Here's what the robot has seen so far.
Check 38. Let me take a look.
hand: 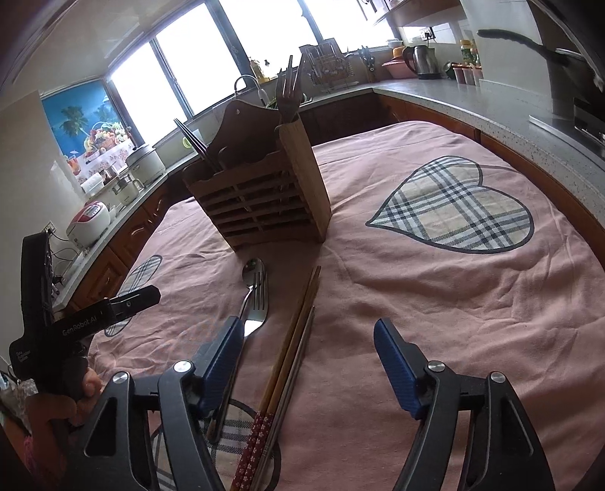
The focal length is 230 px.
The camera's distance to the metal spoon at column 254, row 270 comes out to 10.3 inches.
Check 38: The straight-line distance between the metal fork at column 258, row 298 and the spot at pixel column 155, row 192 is 57.0 inches.
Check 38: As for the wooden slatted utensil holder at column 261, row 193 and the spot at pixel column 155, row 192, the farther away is the spot at pixel column 155, row 192.
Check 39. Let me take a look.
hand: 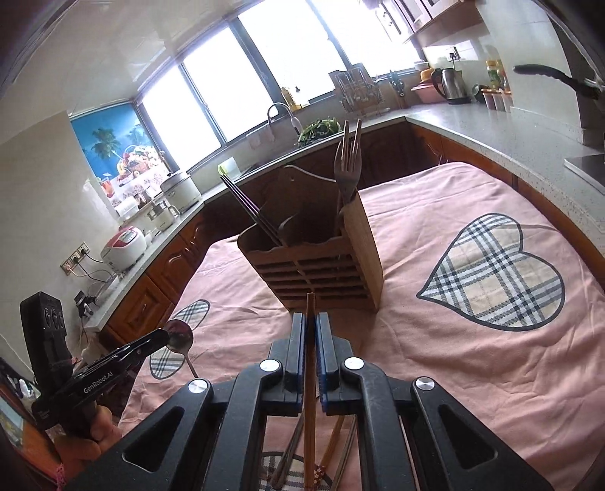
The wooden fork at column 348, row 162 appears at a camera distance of 8.8 inches.
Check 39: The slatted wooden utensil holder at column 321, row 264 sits 10.0 inches from the camera.
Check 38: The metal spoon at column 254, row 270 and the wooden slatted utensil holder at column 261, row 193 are 3.4 inches apart.
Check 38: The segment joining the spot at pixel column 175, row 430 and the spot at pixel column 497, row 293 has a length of 8.3 inches.
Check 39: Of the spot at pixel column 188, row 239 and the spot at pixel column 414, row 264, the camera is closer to the spot at pixel column 414, row 264.
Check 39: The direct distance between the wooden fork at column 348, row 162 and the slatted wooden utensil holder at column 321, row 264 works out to 4.4 inches.
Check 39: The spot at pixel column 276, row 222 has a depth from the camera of 12.2 inches.
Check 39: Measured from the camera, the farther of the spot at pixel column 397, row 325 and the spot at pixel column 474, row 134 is the spot at pixel column 474, row 134.
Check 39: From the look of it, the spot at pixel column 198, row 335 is 15.3 inches from the camera.
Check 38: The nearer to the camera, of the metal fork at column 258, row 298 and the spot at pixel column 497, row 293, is the spot at pixel column 497, row 293.
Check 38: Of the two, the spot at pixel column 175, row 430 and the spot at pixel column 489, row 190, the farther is the spot at pixel column 489, row 190.
